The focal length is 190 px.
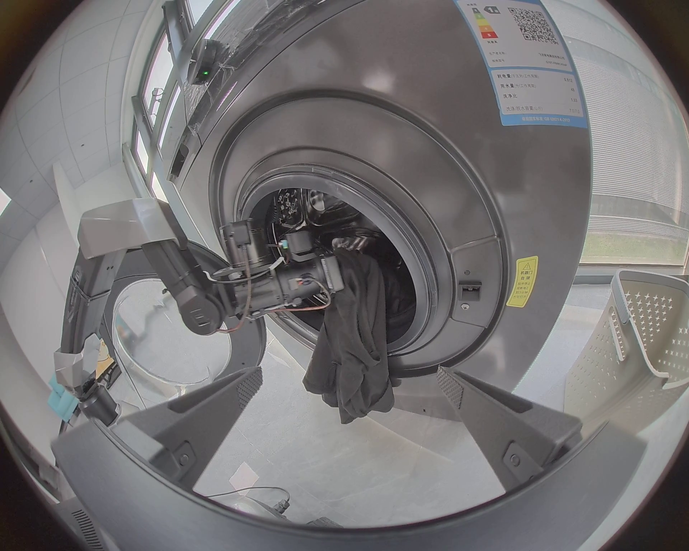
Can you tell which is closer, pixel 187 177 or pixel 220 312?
pixel 220 312

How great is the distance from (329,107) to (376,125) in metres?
0.040

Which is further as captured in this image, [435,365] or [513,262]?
[435,365]

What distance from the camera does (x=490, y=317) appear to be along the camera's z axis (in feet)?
0.512

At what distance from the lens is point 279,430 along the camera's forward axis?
0.491 metres

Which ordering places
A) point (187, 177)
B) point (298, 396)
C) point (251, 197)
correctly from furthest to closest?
point (298, 396) → point (187, 177) → point (251, 197)

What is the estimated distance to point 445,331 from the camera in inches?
8.02

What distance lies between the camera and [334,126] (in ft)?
0.399

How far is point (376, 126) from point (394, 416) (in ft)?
2.026

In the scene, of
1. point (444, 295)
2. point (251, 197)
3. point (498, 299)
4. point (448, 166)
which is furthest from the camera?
point (251, 197)

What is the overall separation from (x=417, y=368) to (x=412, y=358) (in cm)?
3.2

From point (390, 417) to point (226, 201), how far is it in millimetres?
635

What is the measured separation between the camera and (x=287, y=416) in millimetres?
531

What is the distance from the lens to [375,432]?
418 millimetres

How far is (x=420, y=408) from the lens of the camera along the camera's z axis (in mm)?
382

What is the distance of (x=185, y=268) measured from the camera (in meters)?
0.171

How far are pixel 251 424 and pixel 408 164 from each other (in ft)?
2.784

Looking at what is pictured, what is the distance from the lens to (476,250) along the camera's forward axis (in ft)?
0.433

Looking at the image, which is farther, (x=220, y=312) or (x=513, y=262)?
(x=220, y=312)

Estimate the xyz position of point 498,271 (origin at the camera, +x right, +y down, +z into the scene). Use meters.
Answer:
(0.127, -0.003, 0.128)

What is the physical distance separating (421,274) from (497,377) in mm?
207

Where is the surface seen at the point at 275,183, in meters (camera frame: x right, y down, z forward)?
(-0.074, -0.098, 0.180)

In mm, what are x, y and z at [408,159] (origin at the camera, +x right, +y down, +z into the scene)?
(45, -83, 117)
